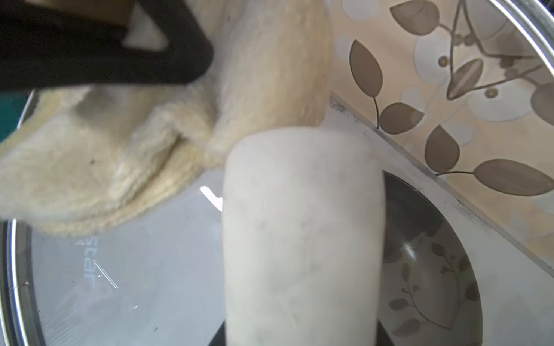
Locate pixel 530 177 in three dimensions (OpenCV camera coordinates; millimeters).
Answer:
(443, 8, 412)

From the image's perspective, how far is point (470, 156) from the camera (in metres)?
0.461

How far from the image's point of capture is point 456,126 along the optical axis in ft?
1.464

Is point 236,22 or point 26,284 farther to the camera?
point 26,284

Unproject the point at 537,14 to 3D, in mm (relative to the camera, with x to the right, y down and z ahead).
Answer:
(159, -90, 145)

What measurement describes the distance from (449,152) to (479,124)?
0.246ft

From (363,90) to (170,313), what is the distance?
1.682 feet

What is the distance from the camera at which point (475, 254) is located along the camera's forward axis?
17.07 inches

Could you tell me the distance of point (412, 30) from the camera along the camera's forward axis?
414 mm

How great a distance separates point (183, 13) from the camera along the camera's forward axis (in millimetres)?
75

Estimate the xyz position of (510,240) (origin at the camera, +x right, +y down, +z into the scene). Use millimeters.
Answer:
(451, 121, 457)

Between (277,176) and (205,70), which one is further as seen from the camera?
(205,70)

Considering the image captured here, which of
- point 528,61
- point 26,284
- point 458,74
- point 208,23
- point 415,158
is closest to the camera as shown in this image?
point 208,23

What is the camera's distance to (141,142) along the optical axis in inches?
3.53

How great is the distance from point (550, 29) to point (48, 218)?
0.272m

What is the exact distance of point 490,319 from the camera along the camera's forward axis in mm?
381

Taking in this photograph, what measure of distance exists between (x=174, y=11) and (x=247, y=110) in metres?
0.032

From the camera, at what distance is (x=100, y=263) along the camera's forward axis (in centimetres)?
37.8

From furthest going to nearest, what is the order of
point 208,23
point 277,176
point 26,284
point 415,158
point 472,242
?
point 415,158
point 472,242
point 26,284
point 208,23
point 277,176

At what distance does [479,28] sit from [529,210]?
33.1 centimetres

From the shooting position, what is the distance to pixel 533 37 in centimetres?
14.8

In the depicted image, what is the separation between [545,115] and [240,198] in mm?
512

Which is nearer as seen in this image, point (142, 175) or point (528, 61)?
point (142, 175)
